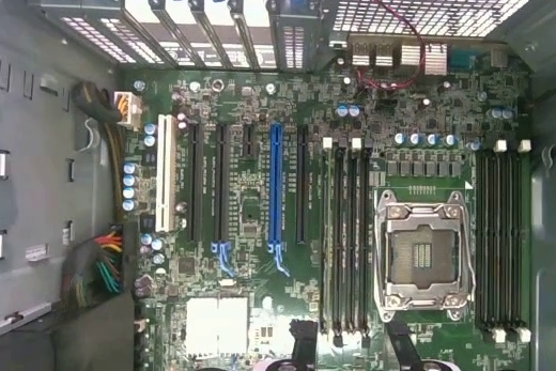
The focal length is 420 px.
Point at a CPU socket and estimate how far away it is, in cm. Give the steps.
Pixel: (422, 256)
Edges: (425, 203), (425, 309)
Span in the image = 309 − 203 = 106 px
Actual span ≈ 8.4 cm
Depth = focal length × actual span ÷ span in the image = 420 × 8.4 ÷ 106 = 33.3 cm
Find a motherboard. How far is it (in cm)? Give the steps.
Pixel: (344, 204)
Edges: (141, 231), (529, 215)
Span in the image = √((529 − 141)² + (231 − 215)²) = 388 px
Actual span ≈ 31.0 cm
Depth = focal length × actual span ÷ span in the image = 420 × 31.0 ÷ 388 = 33.6 cm
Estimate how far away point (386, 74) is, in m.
0.340
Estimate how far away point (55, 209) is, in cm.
24.8
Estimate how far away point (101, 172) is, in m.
0.303
